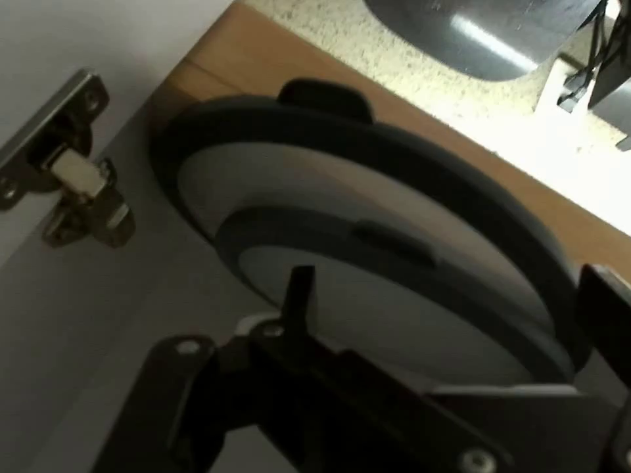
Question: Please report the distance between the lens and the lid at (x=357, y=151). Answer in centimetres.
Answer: Around 20.6 cm.

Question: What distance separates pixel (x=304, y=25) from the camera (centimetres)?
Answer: Roughly 62.2 cm from the viewpoint.

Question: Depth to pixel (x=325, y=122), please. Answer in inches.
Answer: Estimated at 8.1 in.

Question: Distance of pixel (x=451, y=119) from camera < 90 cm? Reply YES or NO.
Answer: YES

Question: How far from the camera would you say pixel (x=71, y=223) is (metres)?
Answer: I'd say 0.254 m.

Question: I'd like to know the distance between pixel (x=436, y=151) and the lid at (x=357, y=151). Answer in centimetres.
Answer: 3.3 cm or so.

